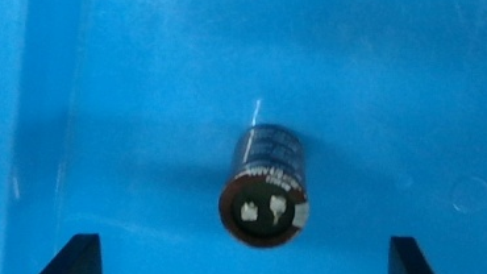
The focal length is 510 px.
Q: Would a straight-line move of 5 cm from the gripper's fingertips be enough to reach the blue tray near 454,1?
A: no
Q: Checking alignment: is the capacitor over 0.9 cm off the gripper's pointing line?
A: yes
